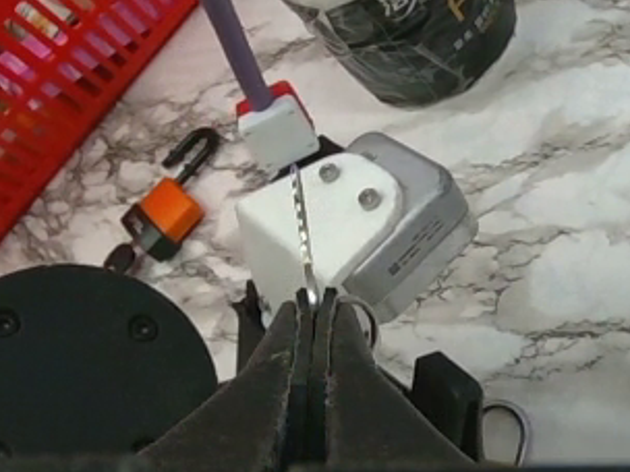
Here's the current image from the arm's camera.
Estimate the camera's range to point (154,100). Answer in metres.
0.596 metres
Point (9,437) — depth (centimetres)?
15.0 centimetres
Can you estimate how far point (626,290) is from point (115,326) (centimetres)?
24.6 centimetres
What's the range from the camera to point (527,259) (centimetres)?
37.7 centimetres
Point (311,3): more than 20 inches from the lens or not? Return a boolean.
false
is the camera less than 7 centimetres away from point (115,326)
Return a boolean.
false
